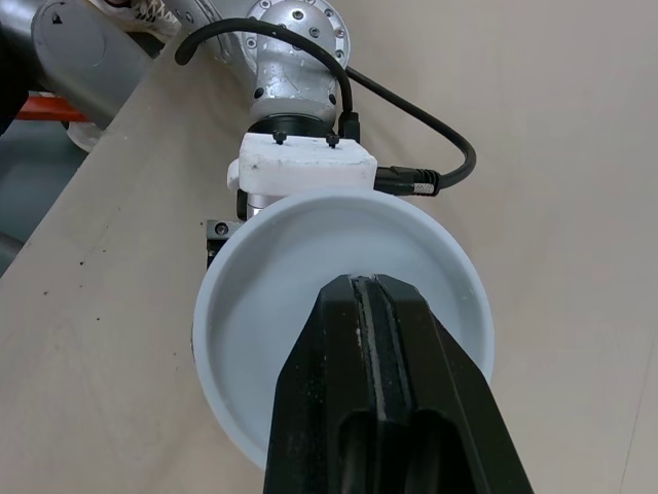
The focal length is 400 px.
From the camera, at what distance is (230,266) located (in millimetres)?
92

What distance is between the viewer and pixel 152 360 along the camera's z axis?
20.8 centimetres

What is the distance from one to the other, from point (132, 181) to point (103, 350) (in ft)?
0.306

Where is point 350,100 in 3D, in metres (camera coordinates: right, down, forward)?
(0.010, -0.078, 0.206)

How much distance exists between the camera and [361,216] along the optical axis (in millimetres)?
101

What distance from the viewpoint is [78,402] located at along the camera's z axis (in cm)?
19.8

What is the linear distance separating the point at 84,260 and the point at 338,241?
0.173m

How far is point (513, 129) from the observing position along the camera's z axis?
0.284 metres

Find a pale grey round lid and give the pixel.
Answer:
[308, 247]

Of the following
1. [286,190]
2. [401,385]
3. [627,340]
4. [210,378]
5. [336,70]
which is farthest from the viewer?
[627,340]

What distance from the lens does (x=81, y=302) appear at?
0.680ft

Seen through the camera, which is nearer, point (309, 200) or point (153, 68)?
point (309, 200)

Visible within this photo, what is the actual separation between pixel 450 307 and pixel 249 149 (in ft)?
0.247

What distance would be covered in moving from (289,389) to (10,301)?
0.688 feet

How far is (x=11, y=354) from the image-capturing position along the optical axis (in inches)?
7.73

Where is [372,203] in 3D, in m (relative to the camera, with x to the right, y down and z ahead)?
(0.010, -0.011, 0.096)

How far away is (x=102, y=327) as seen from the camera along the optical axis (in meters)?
0.207

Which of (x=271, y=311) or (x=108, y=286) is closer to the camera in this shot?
(x=271, y=311)
